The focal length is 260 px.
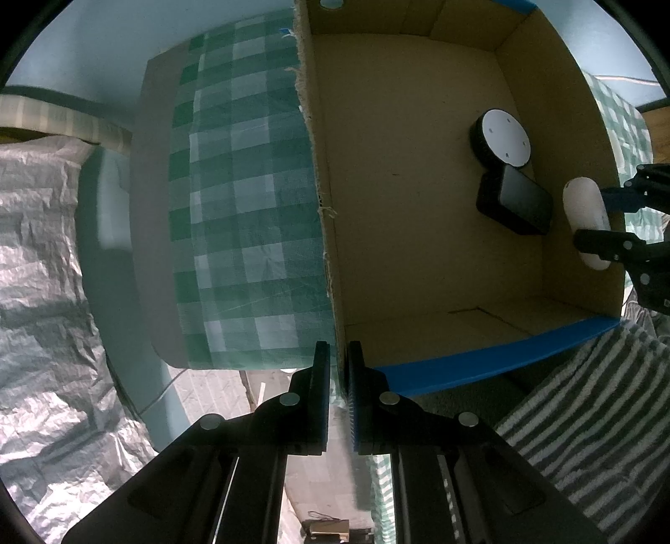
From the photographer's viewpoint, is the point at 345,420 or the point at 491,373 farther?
the point at 345,420

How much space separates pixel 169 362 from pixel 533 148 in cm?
44.9

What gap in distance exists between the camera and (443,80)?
18.2 cm

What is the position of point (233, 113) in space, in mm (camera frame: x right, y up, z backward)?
(-95, 161, -194)

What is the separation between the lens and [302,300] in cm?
21.8

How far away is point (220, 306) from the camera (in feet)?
0.720

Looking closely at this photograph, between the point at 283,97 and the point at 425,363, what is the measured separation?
0.246m

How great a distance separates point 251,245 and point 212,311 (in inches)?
2.83

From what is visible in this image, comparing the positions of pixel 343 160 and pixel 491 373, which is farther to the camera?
pixel 343 160

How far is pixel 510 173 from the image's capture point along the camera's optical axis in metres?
0.164

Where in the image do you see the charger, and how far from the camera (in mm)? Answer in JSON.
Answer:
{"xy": [519, 203], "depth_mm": 168}

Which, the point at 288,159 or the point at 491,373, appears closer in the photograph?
the point at 491,373

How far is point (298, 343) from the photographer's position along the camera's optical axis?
22.3 cm

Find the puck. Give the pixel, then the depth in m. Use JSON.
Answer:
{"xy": [505, 138], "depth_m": 0.165}

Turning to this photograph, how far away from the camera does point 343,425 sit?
1.042m

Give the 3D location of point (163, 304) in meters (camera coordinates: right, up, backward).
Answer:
(-0.171, -0.021, -0.220)

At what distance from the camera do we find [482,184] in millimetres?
193

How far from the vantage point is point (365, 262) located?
0.694ft

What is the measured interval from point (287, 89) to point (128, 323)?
0.468 meters
